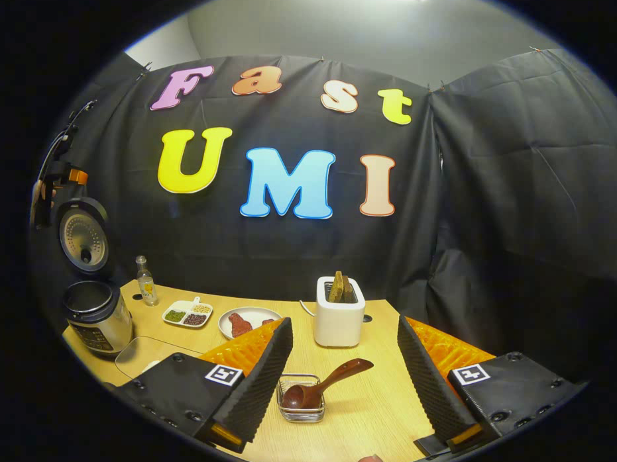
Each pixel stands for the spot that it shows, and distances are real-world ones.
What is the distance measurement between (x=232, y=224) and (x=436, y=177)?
36.78 inches

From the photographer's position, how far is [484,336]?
0.517 m

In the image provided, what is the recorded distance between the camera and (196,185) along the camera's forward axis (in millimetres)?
747

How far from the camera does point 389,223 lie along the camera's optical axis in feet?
2.831

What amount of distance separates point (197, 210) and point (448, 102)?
4.502ft

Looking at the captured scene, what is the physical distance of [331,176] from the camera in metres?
0.829

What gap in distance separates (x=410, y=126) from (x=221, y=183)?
0.932 meters

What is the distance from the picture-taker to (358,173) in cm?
84.1

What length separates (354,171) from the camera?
0.839m

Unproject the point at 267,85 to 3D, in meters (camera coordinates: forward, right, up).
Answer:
(0.736, -0.228, 0.742)

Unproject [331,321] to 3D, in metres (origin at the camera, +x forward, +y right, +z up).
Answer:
(0.463, 0.046, -0.244)

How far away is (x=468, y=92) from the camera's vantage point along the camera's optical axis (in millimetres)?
596

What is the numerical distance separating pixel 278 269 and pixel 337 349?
1.451ft

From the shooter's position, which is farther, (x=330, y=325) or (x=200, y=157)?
(x=200, y=157)

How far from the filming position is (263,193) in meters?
0.802

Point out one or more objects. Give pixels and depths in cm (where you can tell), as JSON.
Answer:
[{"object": "plate", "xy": [253, 318], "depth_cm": 61.3}, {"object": "small bottle", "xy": [146, 281]}, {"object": "white toaster", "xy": [338, 314], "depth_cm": 45.6}, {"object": "wooden spoon", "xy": [324, 382]}, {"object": "clear tray", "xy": [145, 355]}, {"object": "small clear chopstick holder", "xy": [301, 407]}]
